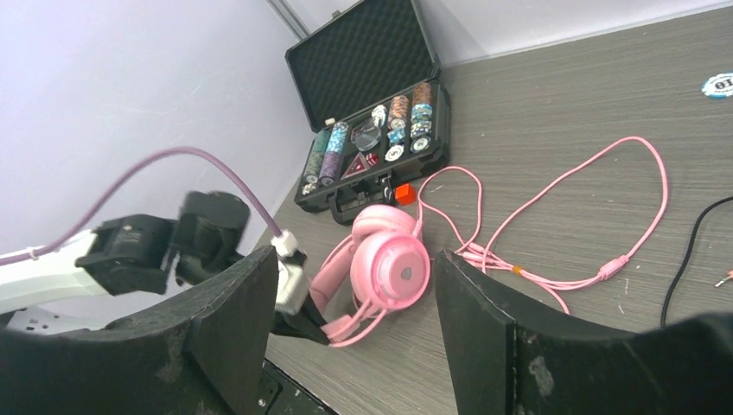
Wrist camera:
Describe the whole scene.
A pair of pink headphones with a long pink cable lies on a grey wood-look surface, next to an open black case of poker chips and a small orange cube. A black and white robot arm reaches in from the left, and black gripper fingers show at the bottom. A black cable and a loose chip are on the right.
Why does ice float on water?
Ice floats because water expands as it freezes, making ice less dense than liquid water.
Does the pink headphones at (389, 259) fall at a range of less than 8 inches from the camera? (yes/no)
no
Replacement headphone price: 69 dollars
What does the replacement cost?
The replacement headphones cost 69 dollars.
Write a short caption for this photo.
A robot arm reaches down beside pink headphones near an open case of poker chips.
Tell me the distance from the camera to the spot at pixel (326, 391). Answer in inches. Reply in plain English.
The spot at pixel (326, 391) appears at a camera distance of 20.9 inches.
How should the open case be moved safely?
Close and latch the lid first so the chips don't spill, then lift it by its handle.
